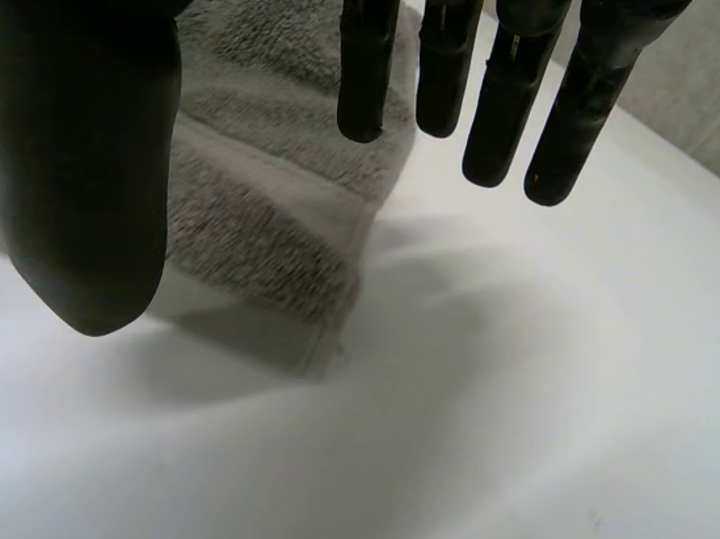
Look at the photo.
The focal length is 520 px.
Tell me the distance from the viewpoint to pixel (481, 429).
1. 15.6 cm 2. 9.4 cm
1
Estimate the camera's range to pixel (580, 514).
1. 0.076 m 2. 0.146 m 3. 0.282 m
2
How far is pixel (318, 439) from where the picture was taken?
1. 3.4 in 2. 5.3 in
2
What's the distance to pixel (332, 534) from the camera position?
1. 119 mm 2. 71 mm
1
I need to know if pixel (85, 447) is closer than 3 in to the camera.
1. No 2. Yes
1
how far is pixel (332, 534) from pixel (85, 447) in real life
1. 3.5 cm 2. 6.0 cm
2
